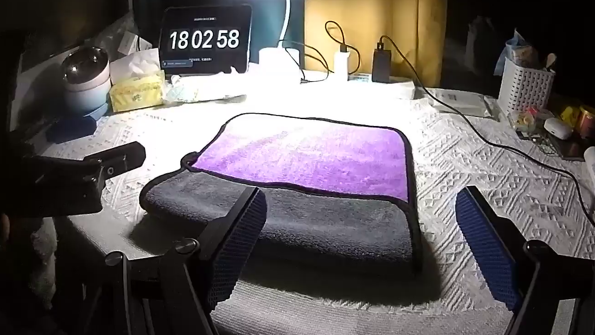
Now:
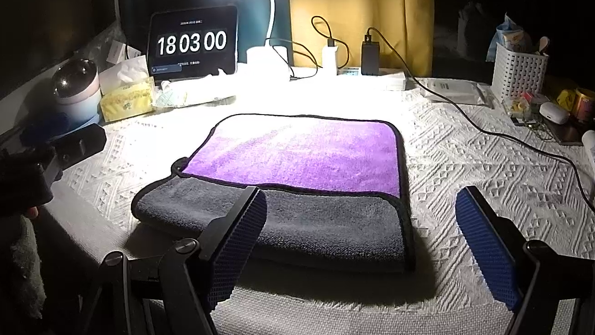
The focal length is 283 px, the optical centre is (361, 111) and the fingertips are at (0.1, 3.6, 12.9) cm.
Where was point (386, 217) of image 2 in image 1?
[395, 221]
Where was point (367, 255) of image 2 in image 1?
[376, 255]
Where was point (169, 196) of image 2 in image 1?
[179, 189]
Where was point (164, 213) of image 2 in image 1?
[173, 206]
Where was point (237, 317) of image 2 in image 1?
[246, 312]
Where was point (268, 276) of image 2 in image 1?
[278, 273]
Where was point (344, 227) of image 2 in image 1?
[354, 228]
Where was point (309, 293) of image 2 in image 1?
[318, 291]
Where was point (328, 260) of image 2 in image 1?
[339, 259]
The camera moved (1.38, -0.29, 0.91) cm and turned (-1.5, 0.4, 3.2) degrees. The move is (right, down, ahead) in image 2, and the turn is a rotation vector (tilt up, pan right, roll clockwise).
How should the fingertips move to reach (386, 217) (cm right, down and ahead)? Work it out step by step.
Same point in image 1: (395, 221)
Lens distortion: too large to triangulate
Estimated depth ≈ 26.7 cm
Right of the camera ≈ 2.5 cm
Down from the camera ≈ 10.6 cm
Offset = (right, down, depth) - fingertips = (2.5, 10.6, 26.7) - (0.1, 3.6, 12.9) = (2.4, 7.0, 13.8) cm
If I closed now, would that point be between the fingertips? no
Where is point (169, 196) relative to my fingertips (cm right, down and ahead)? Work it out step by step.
Same point in image 1: (179, 189)
Lens distortion: too large to triangulate
Estimated depth ≈ 26.4 cm
Right of the camera ≈ -22.4 cm
Down from the camera ≈ 10.0 cm
Offset = (right, down, depth) - fingertips = (-22.4, 10.0, 26.4) - (0.1, 3.6, 12.9) = (-22.5, 6.4, 13.5) cm
If I closed now, would that point be between the fingertips? no
